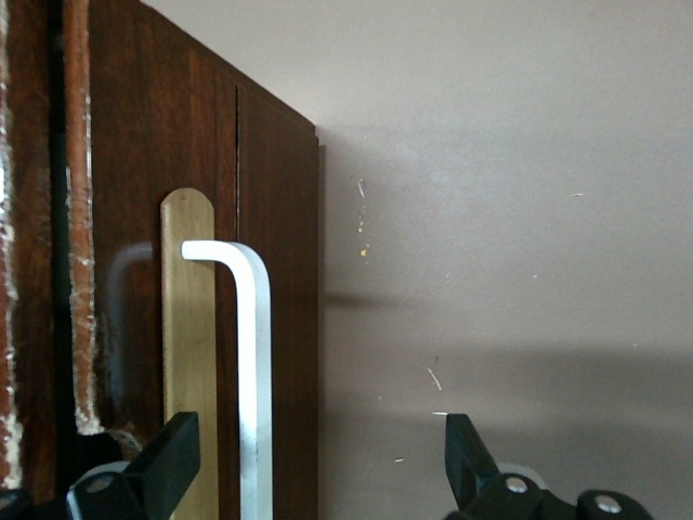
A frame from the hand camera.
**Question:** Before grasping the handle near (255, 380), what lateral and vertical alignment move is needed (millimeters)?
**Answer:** left 25, up 20

